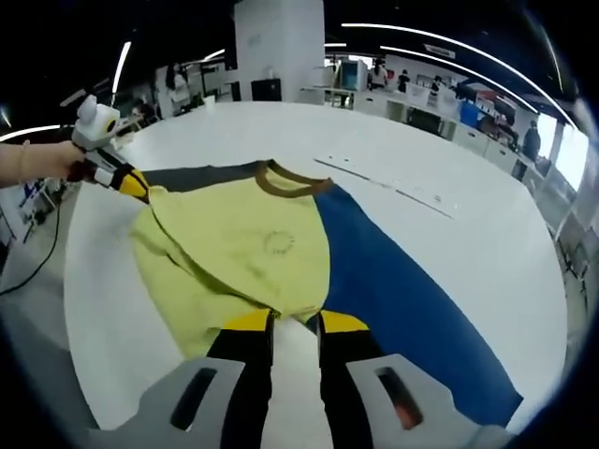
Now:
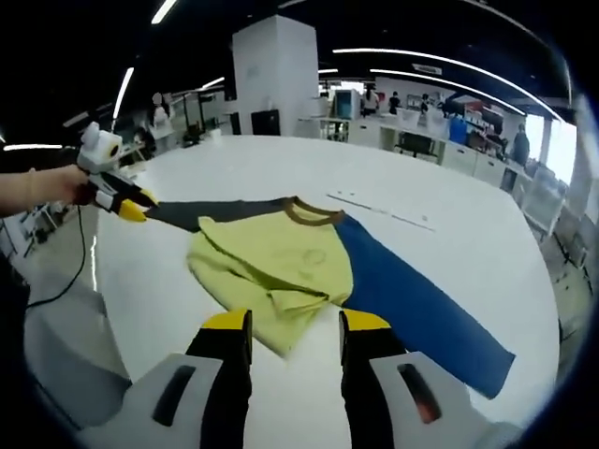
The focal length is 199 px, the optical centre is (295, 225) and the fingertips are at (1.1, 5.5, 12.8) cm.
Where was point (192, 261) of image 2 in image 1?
[132, 241]
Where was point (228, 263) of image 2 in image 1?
[166, 245]
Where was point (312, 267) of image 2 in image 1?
[271, 256]
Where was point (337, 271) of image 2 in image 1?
[311, 263]
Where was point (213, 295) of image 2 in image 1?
[147, 284]
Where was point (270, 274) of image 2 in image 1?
[201, 265]
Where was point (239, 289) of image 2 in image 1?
[170, 281]
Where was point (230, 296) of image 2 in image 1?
[163, 286]
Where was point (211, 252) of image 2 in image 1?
[152, 230]
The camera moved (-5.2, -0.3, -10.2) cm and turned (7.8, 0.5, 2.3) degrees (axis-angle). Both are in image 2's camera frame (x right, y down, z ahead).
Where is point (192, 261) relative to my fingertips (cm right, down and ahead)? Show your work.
Same point in image 1: (132, 241)
Lens distortion: too large to triangulate
Estimated depth ≈ 30.8 cm
Right of the camera ≈ -17.9 cm
Down from the camera ≈ 6.3 cm
From the fingertips = (right, down, depth) - fingertips = (-17.9, 6.3, 30.8) - (1.1, 5.5, 12.8) = (-19.0, 0.8, 18.0) cm
Would closing now pinch that exact spot? no
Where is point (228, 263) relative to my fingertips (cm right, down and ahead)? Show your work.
Same point in image 1: (166, 245)
Lens distortion: too large to triangulate
Estimated depth ≈ 30.2 cm
Right of the camera ≈ -10.7 cm
Down from the camera ≈ 6.1 cm
From the fingertips = (right, down, depth) - fingertips = (-10.7, 6.1, 30.2) - (1.1, 5.5, 12.8) = (-11.8, 0.6, 17.4) cm
Would closing now pinch that exact spot? no
